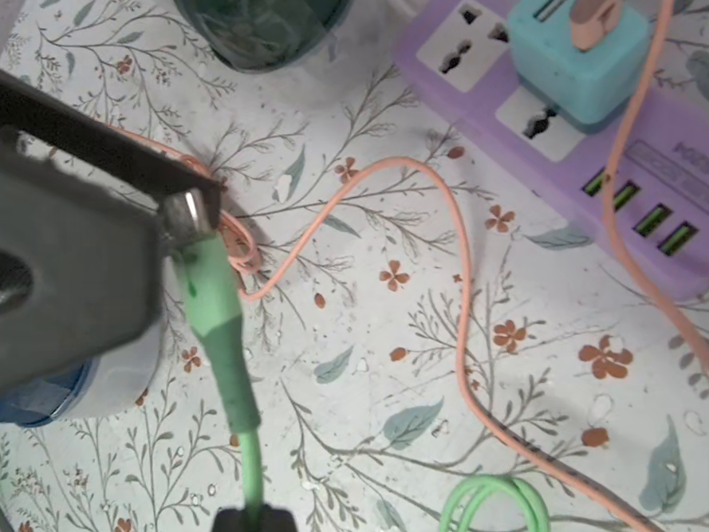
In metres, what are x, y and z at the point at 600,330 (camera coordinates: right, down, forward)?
(0.096, 0.024, 0.243)

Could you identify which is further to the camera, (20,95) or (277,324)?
(277,324)

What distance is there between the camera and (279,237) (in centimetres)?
30.8

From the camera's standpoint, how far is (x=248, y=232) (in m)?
0.31

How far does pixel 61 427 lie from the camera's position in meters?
0.35

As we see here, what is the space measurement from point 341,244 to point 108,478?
0.20 meters

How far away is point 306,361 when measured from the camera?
28.7cm

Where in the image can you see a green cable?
(250,468)

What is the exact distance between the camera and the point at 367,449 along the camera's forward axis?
267 mm

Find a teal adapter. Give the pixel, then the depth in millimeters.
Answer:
[571, 52], 191 millimeters

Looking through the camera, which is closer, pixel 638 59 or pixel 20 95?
pixel 20 95

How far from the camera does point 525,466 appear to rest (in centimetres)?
24.3

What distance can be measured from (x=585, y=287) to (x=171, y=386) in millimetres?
227

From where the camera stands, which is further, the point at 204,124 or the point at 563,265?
the point at 204,124

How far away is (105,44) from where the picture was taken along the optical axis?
1.346 feet

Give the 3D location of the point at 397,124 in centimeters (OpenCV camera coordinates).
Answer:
(2.0, -7.2, 29.5)

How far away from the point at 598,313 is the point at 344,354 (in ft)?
0.37

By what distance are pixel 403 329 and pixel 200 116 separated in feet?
0.64

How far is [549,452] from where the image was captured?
0.791 ft

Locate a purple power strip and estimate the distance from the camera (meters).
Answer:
(698,209), 0.211 meters
